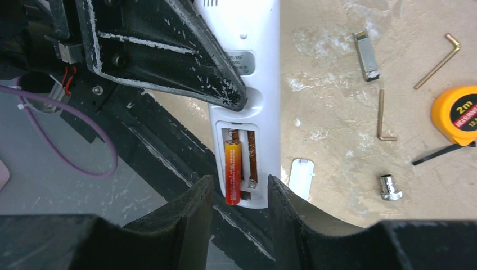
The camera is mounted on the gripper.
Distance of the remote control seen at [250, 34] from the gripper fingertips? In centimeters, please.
8.3 cm

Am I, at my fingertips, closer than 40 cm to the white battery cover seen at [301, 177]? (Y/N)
Y

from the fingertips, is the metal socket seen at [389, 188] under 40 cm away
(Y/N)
Y

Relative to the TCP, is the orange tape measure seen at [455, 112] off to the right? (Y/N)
Y

